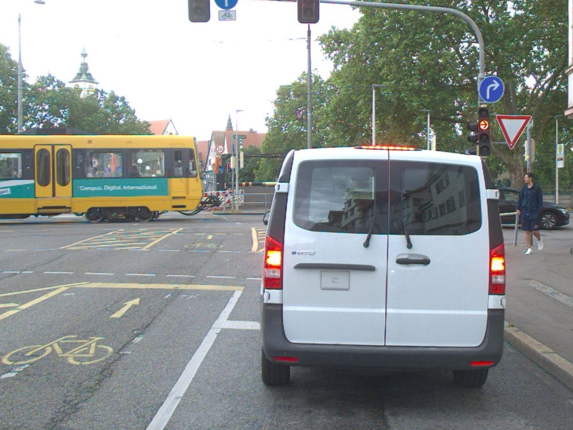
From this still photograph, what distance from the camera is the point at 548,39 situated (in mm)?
43113

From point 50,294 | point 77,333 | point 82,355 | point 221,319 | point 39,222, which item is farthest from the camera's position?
point 39,222

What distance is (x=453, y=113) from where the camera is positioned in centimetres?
4805

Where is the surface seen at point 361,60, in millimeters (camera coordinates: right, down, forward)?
(4328, -8518, 43649)

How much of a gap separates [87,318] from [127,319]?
48 cm

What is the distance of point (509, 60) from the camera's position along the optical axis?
41.4m

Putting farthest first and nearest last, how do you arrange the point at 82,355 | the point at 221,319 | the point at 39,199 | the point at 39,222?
the point at 39,222
the point at 39,199
the point at 221,319
the point at 82,355

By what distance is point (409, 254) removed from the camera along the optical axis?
539cm

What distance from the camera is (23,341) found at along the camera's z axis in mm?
8023

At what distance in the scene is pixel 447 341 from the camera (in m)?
5.42

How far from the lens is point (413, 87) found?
4150cm

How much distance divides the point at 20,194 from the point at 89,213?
106 inches

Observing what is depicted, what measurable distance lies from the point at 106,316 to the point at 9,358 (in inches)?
94.2

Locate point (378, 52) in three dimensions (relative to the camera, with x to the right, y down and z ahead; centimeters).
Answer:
(535, -903, 4396)

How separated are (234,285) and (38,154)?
833 inches

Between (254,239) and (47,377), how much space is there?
15.2 metres

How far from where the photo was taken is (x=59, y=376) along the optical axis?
6589 millimetres

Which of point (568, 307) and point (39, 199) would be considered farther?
point (39, 199)

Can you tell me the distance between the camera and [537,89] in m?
48.1

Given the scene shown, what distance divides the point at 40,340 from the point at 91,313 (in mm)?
1735

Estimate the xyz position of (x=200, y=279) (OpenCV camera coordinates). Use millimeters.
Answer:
(-1440, 1043, 12950)

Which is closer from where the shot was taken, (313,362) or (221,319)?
(313,362)

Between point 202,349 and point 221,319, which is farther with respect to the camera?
point 221,319
